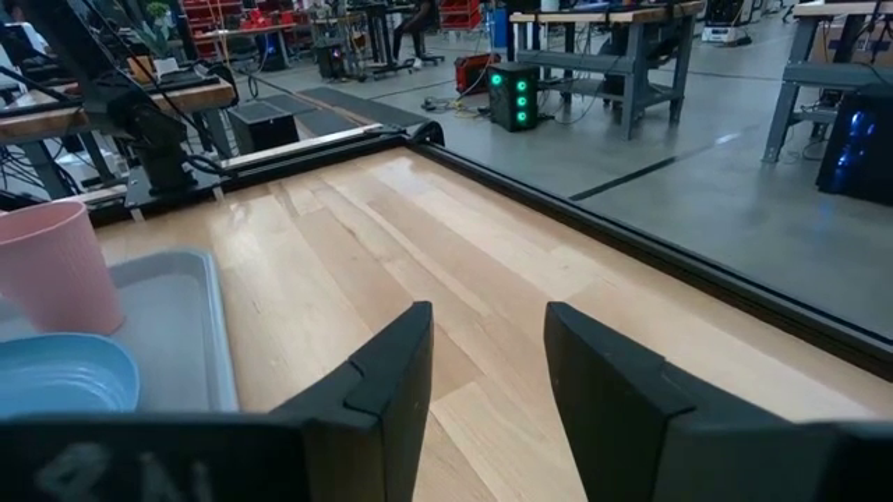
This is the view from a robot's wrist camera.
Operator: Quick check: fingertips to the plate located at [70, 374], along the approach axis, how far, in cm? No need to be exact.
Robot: ~18 centimetres
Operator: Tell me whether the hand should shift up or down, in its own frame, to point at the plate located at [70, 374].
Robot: down
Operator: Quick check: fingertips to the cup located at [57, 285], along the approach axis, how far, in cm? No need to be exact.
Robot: ~21 centimetres
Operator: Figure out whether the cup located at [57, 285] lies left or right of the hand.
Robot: left
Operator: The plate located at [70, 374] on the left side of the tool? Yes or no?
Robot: yes
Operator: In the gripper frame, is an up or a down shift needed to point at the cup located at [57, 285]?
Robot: down
